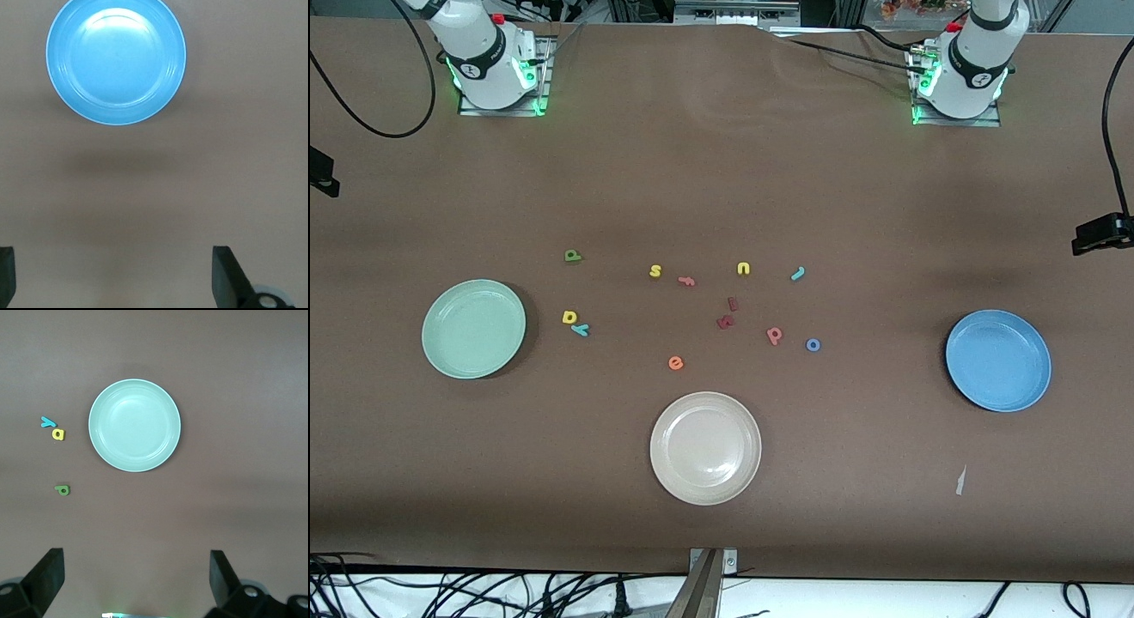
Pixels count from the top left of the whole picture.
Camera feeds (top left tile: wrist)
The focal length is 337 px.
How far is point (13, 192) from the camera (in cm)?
54.4
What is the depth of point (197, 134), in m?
0.532
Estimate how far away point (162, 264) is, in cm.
59.3
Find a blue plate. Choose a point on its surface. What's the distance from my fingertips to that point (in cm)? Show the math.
Where the fingertips would meet: at (114, 253), depth ≈ 16.4 cm
Blue plate: at (115, 54), depth ≈ 49.0 cm
Ahead = object depth - fingertip depth = 49.0 - 16.4 = 32.6 cm
Right of the fingertips ≈ -2.0 cm
Down from the fingertips ≈ -16.8 cm
Distance = sqrt(ahead^2 + right^2 + down^2) = sqrt(32.6^2 + (-2.0)^2 + (-16.8)^2) = 36.7 cm
